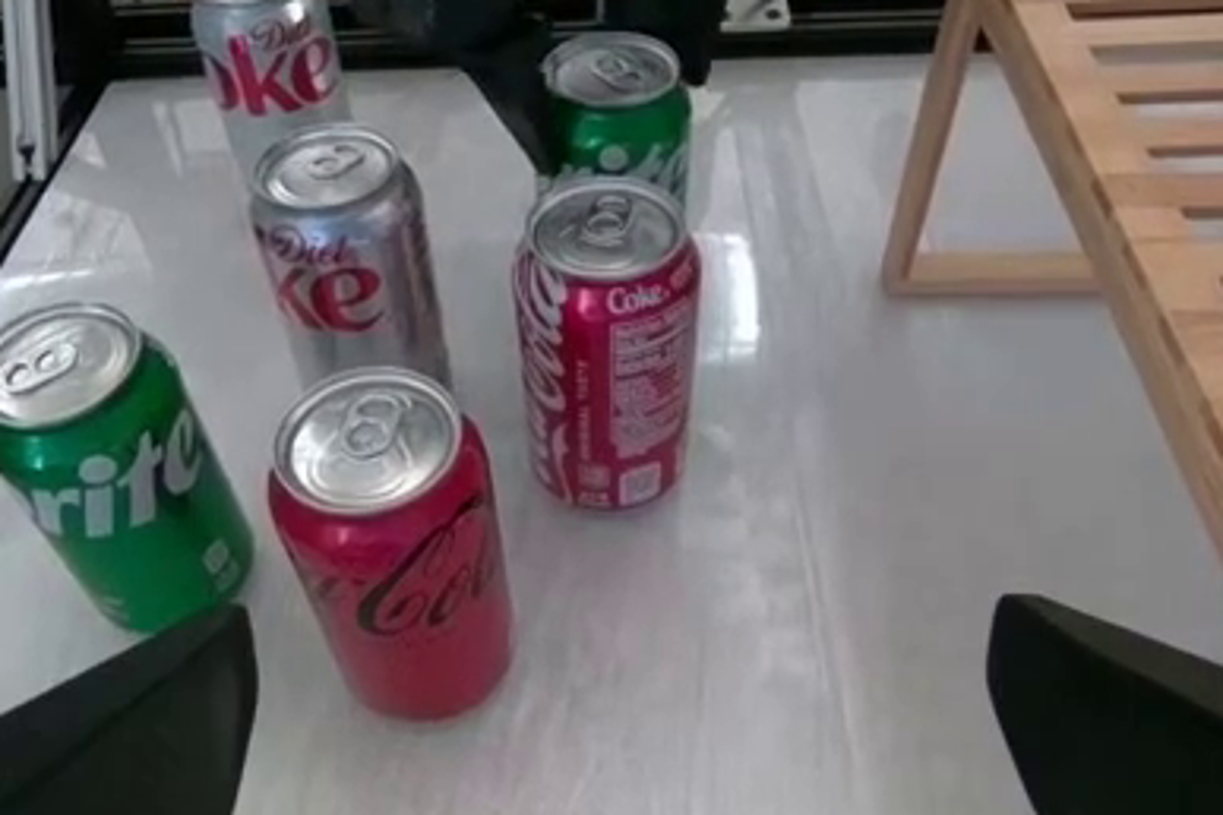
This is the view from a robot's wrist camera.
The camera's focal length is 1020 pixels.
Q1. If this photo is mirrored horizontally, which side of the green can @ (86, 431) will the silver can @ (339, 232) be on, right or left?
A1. left

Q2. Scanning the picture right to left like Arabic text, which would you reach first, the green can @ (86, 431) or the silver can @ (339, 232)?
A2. the silver can

